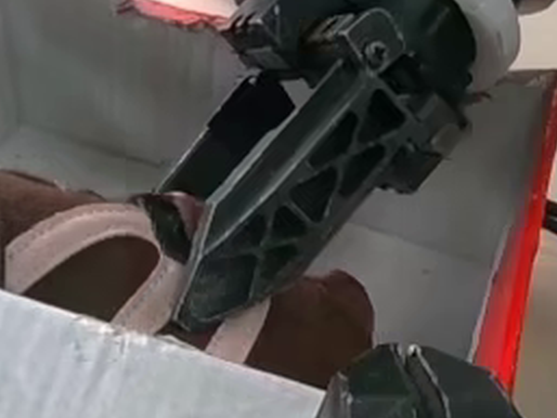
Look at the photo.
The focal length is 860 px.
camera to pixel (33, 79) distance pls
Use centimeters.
30.3 centimeters
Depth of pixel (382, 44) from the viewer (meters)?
0.193 meters
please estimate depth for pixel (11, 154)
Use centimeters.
30.8 centimeters
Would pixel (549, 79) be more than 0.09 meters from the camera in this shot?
yes
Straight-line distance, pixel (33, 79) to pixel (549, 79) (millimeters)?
171 millimeters
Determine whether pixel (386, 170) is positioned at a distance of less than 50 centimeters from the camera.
yes
